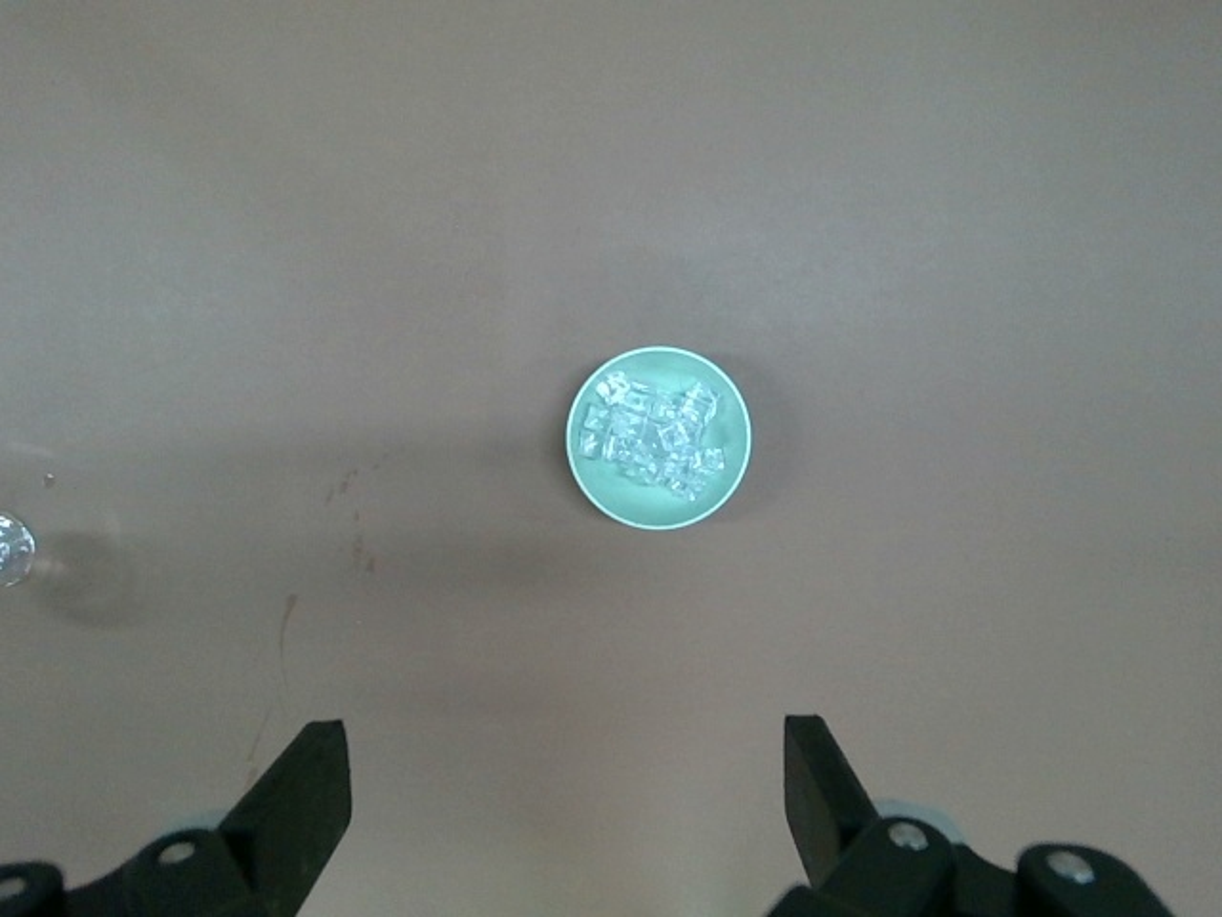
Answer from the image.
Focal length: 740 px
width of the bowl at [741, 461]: 13.6 cm.
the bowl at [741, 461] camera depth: 54.2 cm.
